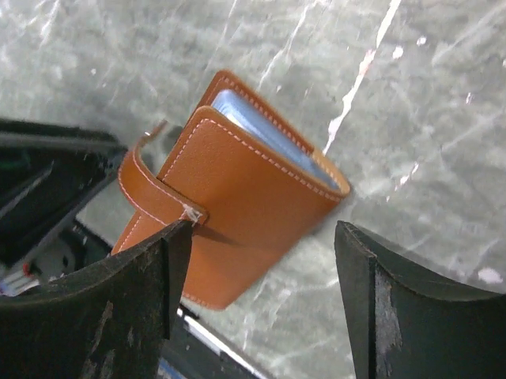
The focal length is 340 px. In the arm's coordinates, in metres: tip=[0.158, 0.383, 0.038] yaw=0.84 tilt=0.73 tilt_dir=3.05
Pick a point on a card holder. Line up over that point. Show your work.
Card holder: at (226, 185)
Where the gripper would land: (270, 224)
Error right in the image ≈ -0.014 m
Error up in the image ≈ 0.020 m
Image right, in the arm's axes = (cos(yaw), sin(yaw)) = (cos(0.84), sin(0.84)) = (0.667, 0.745)
Image up, in the arm's axes = (-sin(yaw), cos(yaw)) = (-0.745, 0.667)
Move = error right * image right + error up * image up = -0.014 * (0.667, 0.745) + 0.020 * (-0.745, 0.667) = (-0.024, 0.003) m
New position = tip + move = (0.158, 0.383) + (-0.024, 0.003) = (0.134, 0.386) m
Length of the move = sqrt((-0.024)^2 + 0.003^2) = 0.024 m
Lined up already (within 0.02 m)? 0.024 >= 0.02, so no
